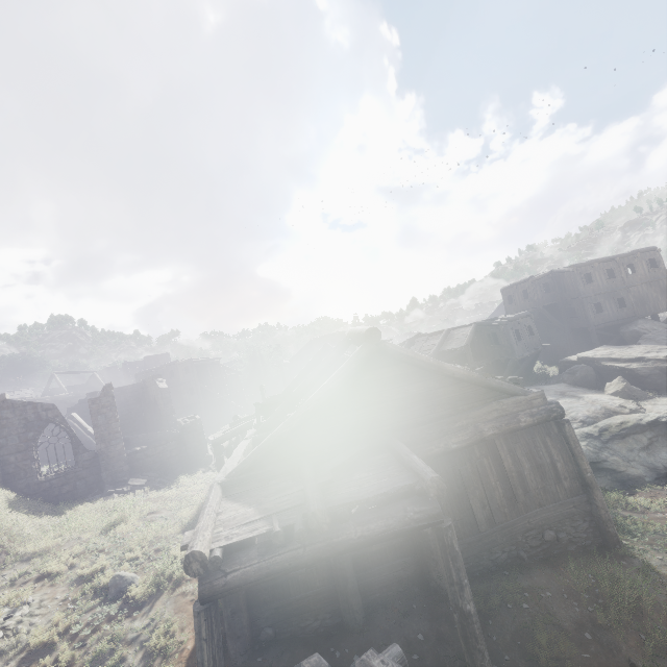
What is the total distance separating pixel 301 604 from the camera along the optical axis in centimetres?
770

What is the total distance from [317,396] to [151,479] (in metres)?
17.1

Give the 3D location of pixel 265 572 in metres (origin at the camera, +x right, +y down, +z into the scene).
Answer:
(-1.18, 4.14, 5.77)

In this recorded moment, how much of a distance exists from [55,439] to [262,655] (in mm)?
32088

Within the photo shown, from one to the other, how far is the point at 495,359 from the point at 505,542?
19.5 m

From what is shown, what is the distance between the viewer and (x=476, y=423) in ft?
29.2

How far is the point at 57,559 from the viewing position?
11523 mm

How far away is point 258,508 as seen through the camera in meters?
6.81

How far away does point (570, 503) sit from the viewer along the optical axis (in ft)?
28.9

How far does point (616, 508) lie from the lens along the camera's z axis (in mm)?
10797

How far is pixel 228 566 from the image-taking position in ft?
19.1

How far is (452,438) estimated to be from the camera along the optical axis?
8.73 meters

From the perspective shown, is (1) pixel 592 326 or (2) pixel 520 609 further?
(1) pixel 592 326

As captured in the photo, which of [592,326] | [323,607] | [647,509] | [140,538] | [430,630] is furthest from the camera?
[592,326]

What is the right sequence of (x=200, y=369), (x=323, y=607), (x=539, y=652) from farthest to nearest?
(x=200, y=369), (x=323, y=607), (x=539, y=652)

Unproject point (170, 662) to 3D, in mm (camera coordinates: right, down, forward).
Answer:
(-3571, 7198, 7301)

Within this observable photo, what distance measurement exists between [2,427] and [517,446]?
79.3 ft

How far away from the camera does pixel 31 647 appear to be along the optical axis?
812cm

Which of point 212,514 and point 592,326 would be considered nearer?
point 212,514

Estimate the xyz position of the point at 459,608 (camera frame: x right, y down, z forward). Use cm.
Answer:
(228, 499, 606)

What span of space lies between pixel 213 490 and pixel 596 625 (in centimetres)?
862

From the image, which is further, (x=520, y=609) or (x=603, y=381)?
(x=603, y=381)

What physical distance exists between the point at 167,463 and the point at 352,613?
18361 mm
